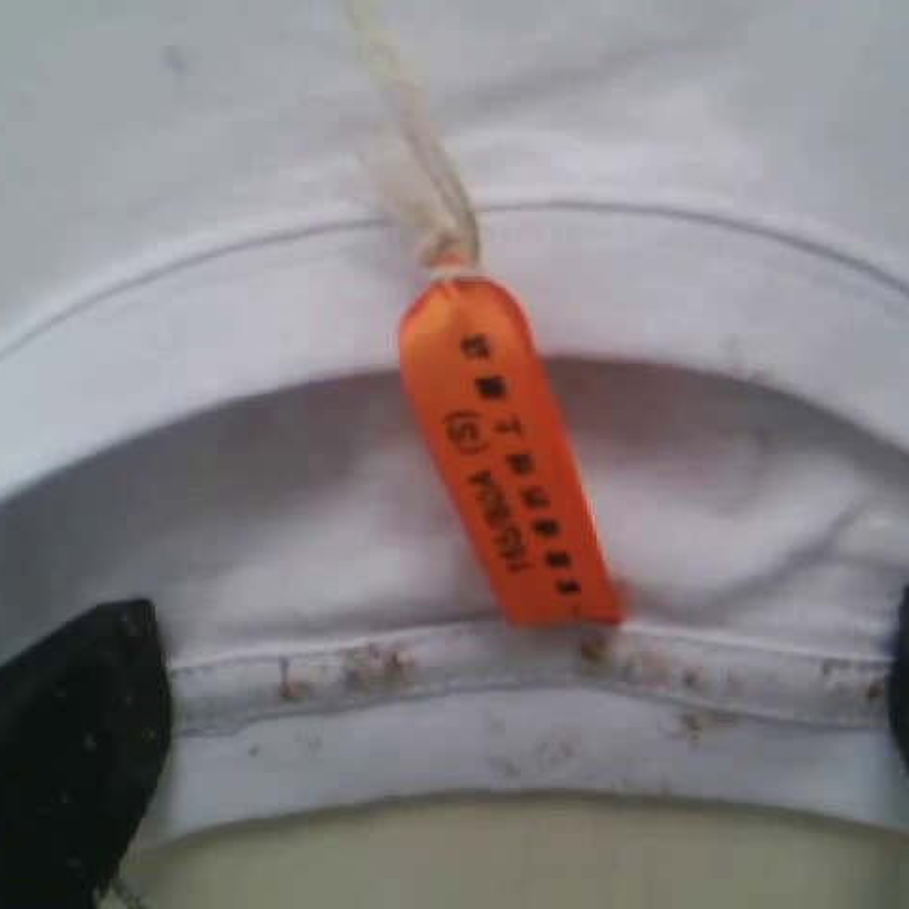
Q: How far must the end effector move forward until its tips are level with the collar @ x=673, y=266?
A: 1 cm.
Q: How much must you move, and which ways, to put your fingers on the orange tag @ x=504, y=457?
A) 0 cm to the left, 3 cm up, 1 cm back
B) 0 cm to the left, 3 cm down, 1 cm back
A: A)
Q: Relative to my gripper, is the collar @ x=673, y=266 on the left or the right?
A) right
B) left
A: A)
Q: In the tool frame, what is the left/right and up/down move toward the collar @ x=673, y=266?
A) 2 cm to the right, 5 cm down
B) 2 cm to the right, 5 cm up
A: B)
